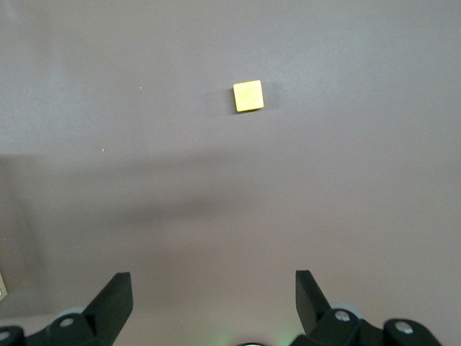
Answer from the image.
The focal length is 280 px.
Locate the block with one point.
(x=247, y=95)
